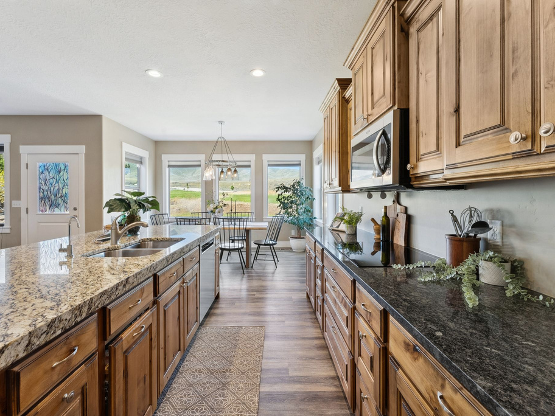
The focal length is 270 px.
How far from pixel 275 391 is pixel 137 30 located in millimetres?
2954

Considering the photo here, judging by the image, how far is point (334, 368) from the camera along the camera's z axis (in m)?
2.02

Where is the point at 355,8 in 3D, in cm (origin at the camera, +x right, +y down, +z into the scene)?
(58, -149, 206)

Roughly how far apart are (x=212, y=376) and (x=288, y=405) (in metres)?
0.59

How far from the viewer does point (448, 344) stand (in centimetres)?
73

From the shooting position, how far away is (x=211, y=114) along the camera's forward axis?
14.9ft

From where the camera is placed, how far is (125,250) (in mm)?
2075

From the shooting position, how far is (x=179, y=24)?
7.17 ft

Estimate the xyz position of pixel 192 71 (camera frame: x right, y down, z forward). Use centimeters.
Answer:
(-94, -151, 300)

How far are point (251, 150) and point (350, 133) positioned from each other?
408cm

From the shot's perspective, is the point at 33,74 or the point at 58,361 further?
the point at 33,74

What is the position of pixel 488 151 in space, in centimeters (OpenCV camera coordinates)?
(71, -19, 94)

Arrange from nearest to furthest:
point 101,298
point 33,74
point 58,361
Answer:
point 58,361 → point 101,298 → point 33,74

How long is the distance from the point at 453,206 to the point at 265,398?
1.64 metres

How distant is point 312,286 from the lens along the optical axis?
292 cm

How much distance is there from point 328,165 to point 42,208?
15.9ft

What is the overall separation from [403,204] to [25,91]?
4.75 meters

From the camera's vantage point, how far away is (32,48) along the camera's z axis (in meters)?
2.52

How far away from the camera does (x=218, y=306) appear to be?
312cm

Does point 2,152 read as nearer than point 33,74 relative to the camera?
No

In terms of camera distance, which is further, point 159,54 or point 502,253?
point 159,54

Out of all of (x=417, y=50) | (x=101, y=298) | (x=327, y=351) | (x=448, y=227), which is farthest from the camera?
(x=327, y=351)

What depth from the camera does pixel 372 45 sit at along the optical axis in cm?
181
